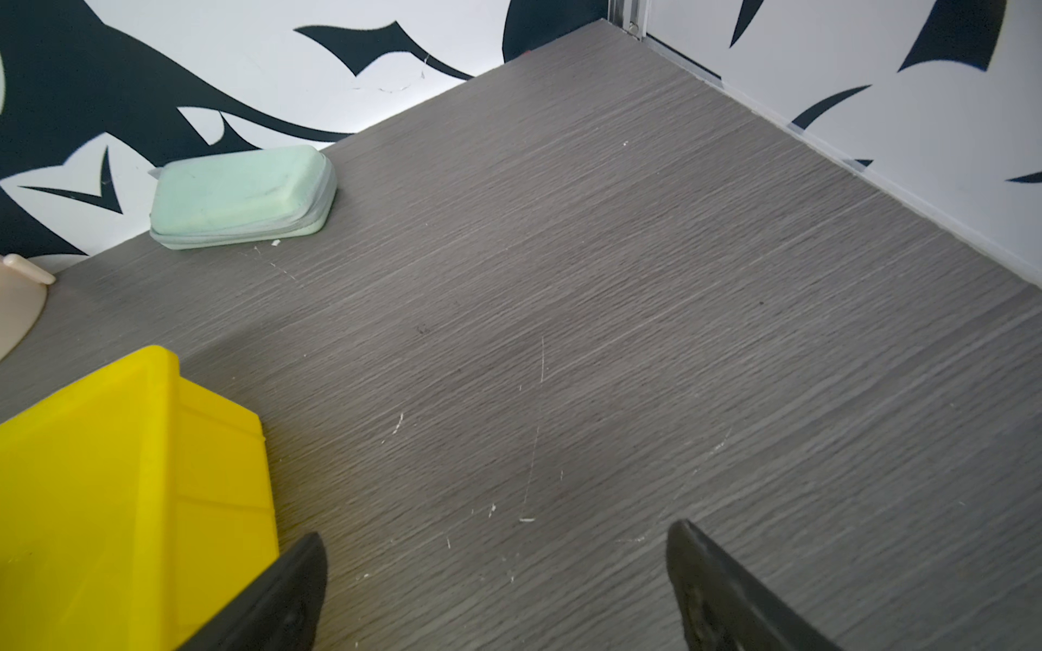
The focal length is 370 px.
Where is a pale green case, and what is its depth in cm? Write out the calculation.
Location: (247, 195)
Endpoints: (237, 153), (247, 241)
Size in the image = √((247 − 237)² + (241 − 153)²) = 89 px
Actual size ≈ 7.5 cm
Distance from the camera = focal length × actual size ÷ size in the image = 370 × 7.5 ÷ 89 = 31.2 cm
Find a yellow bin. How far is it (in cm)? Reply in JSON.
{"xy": [139, 536], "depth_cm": 12.4}
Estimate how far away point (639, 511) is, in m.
0.167
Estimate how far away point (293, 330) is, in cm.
26.2
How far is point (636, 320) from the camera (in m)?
0.214
